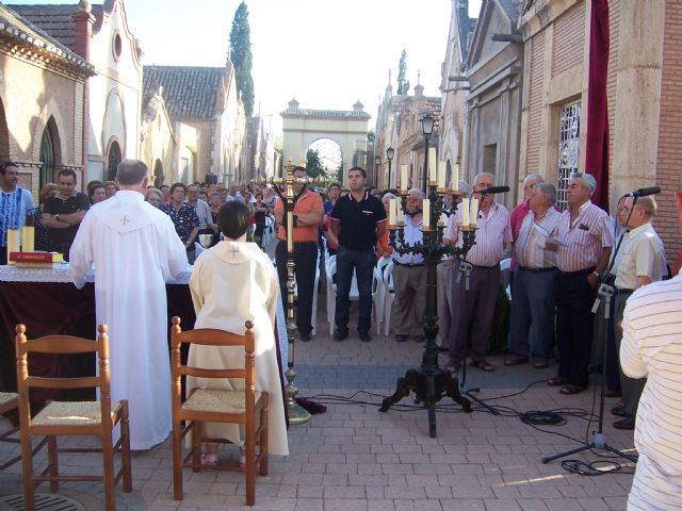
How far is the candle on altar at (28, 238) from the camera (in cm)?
626.6
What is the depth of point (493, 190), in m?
6.41
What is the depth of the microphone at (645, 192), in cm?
522.7
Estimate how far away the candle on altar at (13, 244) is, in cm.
609.8
